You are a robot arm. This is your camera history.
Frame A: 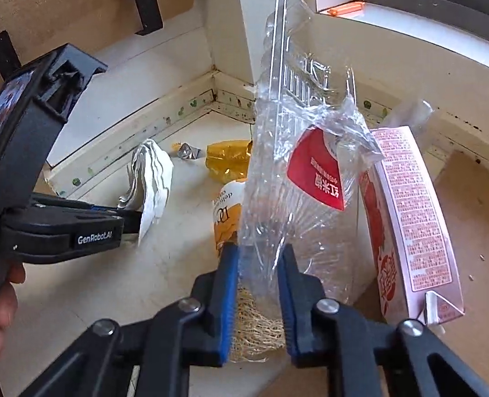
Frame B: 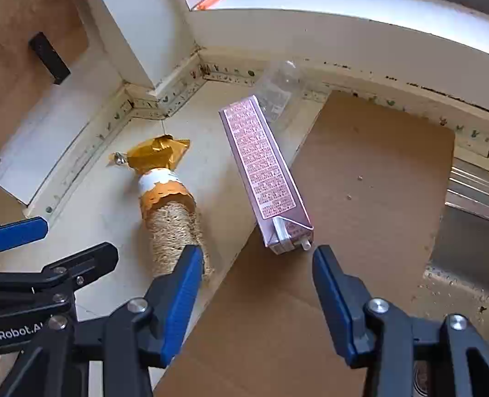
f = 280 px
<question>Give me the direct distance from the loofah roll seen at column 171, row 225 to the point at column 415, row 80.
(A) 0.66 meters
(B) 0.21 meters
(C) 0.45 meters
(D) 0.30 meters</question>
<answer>(D)</answer>
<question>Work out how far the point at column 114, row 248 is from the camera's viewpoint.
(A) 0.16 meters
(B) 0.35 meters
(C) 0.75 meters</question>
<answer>(A)</answer>
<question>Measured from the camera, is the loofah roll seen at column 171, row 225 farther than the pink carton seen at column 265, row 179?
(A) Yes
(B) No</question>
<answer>(A)</answer>
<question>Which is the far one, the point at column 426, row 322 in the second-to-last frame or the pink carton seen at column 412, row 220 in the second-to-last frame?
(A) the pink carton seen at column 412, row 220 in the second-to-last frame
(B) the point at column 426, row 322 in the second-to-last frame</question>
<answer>(A)</answer>
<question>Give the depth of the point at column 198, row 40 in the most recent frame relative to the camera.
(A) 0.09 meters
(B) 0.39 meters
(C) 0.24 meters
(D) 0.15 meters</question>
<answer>(B)</answer>
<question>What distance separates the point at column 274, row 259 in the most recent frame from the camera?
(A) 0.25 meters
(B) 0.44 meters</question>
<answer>(A)</answer>
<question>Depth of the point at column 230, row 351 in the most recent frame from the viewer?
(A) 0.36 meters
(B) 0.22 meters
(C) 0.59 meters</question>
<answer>(B)</answer>
